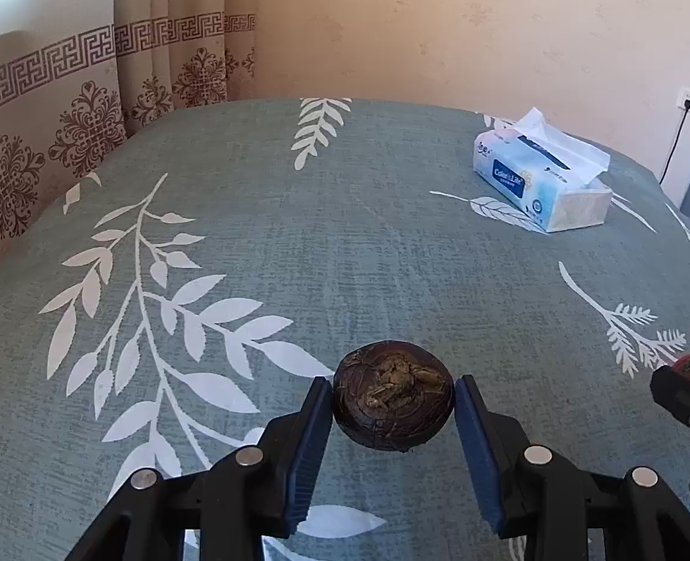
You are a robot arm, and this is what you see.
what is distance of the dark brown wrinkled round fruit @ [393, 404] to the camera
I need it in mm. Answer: 109 mm.
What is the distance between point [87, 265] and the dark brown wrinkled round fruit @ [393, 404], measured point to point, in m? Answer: 0.248 m.
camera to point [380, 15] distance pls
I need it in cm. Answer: 82.4 cm.
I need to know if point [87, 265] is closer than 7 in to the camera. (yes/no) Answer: No.
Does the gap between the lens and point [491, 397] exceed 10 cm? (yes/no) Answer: Yes.
